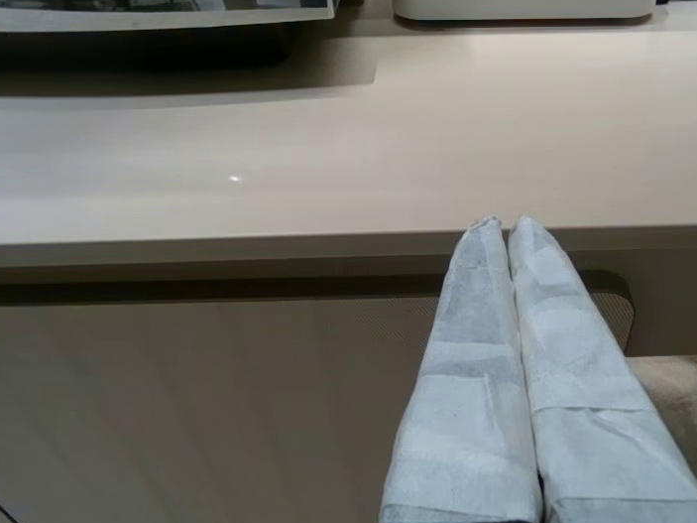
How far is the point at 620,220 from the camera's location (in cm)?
27.7

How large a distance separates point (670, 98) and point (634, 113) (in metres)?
0.030

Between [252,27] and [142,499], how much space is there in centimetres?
32.3

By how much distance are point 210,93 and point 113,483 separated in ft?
0.863

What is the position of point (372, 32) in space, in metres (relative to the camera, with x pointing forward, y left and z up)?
(0.455, -0.019, 0.161)

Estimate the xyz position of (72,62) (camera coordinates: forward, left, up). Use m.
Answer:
(0.444, 0.172, 0.127)

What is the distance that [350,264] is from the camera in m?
0.308

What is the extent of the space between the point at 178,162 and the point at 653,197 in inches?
9.49

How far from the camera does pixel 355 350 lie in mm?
336

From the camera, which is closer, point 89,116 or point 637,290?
point 637,290

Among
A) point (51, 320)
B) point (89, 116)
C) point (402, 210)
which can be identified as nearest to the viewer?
point (402, 210)

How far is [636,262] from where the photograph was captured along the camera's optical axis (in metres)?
0.292

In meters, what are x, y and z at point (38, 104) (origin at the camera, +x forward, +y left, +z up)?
(0.417, 0.181, 0.093)

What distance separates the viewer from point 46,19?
1.276 feet

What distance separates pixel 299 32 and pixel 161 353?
0.247 meters

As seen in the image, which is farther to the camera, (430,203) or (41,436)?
(41,436)

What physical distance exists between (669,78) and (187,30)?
29.9cm

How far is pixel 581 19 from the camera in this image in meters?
0.446

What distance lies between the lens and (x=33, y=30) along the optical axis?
0.393 meters

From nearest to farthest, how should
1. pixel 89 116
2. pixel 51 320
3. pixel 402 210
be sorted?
pixel 402 210, pixel 51 320, pixel 89 116

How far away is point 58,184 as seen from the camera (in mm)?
351

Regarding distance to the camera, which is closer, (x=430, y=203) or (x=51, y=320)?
(x=430, y=203)

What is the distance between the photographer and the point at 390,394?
0.360 m
